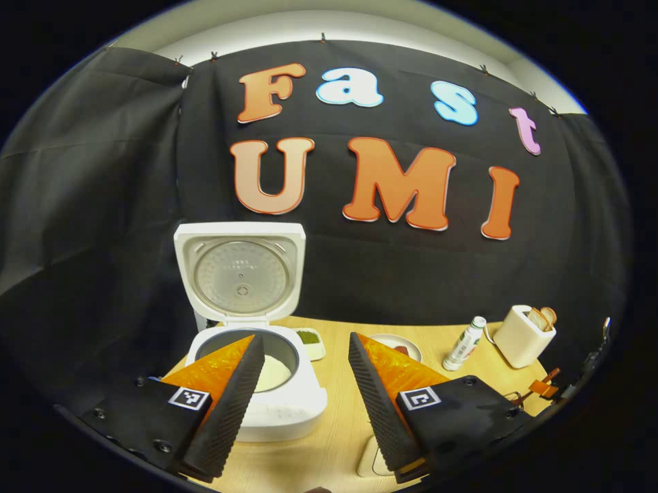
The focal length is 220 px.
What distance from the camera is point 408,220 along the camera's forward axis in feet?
2.208

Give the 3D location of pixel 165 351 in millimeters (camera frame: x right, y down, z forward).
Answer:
(-760, 574, 708)

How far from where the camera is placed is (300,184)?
71.1 cm

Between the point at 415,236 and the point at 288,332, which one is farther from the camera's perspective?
the point at 415,236

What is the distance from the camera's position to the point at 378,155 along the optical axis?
0.628 m

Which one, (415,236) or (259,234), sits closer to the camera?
(259,234)

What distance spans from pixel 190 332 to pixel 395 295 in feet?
3.450

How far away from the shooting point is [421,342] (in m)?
0.618

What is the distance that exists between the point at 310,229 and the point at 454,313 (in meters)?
0.675

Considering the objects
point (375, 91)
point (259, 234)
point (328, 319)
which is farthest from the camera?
point (328, 319)

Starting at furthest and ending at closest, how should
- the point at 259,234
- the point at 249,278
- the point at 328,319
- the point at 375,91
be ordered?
the point at 328,319 > the point at 375,91 > the point at 249,278 > the point at 259,234

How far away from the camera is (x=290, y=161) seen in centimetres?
69.1

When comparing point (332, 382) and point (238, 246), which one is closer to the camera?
point (238, 246)

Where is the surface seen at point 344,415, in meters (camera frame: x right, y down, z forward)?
(0.049, 0.416, 0.341)

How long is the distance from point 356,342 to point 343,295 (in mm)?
677

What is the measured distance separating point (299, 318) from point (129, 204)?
2.655 feet

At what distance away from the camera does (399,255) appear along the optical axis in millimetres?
710

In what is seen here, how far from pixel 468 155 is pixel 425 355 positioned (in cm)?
73.7

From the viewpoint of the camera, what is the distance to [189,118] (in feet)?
2.247

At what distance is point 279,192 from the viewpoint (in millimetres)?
737

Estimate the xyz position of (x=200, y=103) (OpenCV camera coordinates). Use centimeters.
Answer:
(-56.3, -76.4, 67.0)

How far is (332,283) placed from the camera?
787mm

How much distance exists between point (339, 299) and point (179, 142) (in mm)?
1052
